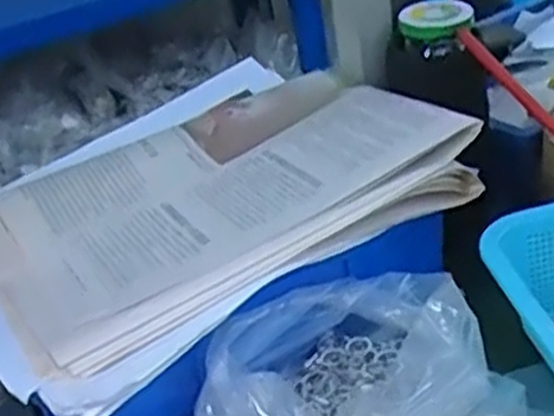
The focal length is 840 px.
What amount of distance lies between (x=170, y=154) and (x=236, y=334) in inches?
6.23

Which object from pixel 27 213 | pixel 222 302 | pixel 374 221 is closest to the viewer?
pixel 222 302

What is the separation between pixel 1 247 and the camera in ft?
1.693

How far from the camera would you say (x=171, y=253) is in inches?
18.54

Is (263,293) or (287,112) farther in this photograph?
(287,112)

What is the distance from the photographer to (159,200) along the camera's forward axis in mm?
525

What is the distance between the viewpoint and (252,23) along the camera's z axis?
1.862 metres

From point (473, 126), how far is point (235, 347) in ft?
0.609

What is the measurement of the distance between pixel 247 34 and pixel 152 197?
53.54 inches

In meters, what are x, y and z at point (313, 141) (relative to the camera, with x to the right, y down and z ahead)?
(0.023, -0.041, 0.528)

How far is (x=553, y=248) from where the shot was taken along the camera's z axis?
50.9cm

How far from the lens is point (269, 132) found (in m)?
0.563

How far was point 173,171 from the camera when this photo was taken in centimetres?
53.9

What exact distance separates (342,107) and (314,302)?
0.137 metres

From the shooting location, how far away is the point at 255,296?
448 mm

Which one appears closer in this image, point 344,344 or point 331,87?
point 344,344

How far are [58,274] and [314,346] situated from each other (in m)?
0.156

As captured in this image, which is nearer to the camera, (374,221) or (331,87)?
(374,221)

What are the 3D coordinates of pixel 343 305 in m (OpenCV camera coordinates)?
(0.039, 0.057, 0.490)

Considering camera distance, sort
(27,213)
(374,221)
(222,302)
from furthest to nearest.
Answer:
(27,213) > (374,221) > (222,302)

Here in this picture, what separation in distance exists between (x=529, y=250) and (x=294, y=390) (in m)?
0.166

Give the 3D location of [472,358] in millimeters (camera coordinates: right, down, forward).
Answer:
(96, 74, 408)

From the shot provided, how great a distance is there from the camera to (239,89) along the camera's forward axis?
631 mm
